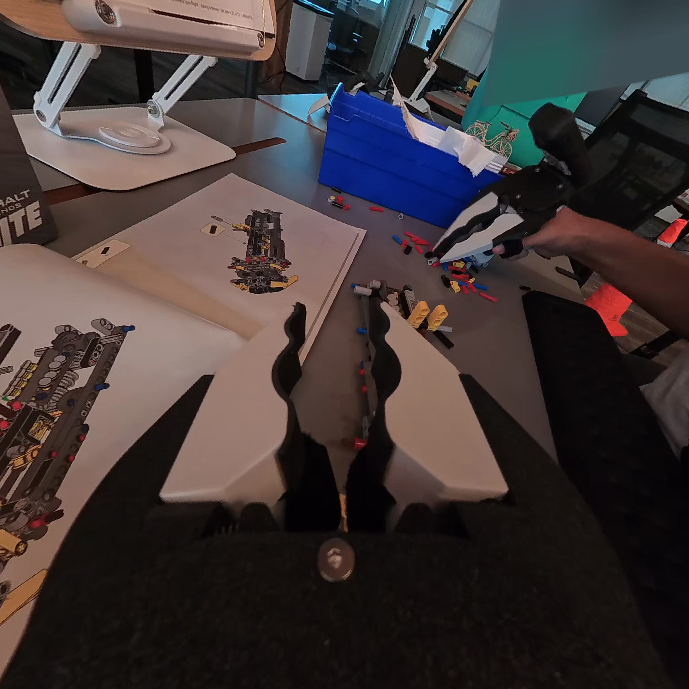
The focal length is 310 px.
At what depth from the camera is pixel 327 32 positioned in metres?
4.181

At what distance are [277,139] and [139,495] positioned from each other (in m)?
0.640

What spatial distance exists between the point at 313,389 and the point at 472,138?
0.416 m

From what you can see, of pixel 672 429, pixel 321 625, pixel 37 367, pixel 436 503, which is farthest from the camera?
pixel 672 429

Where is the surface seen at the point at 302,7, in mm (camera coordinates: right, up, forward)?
(-525, 4161, 3818)

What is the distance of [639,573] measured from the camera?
0.192 metres

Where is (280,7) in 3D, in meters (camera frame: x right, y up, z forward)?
(-0.672, 3.504, 3.220)

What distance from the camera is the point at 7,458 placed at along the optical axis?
14.2 cm

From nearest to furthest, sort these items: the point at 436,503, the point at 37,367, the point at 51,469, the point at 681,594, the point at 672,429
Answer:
1. the point at 436,503
2. the point at 51,469
3. the point at 37,367
4. the point at 681,594
5. the point at 672,429

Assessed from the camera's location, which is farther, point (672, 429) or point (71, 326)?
point (672, 429)

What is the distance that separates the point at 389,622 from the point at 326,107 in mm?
909

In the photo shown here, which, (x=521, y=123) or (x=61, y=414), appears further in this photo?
(x=521, y=123)

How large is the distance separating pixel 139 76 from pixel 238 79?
171.0cm

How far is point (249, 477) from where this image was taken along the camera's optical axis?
6.6cm

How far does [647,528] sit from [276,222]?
1.374ft

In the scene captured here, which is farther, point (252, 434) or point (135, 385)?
point (135, 385)

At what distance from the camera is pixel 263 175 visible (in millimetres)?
439

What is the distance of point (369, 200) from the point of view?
497 mm

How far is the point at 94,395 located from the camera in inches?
6.61

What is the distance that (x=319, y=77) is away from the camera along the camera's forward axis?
4547 mm

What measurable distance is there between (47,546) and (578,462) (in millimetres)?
330

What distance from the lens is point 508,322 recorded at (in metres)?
0.388

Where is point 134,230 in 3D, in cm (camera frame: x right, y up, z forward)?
(-18.7, 10.1, 27.4)
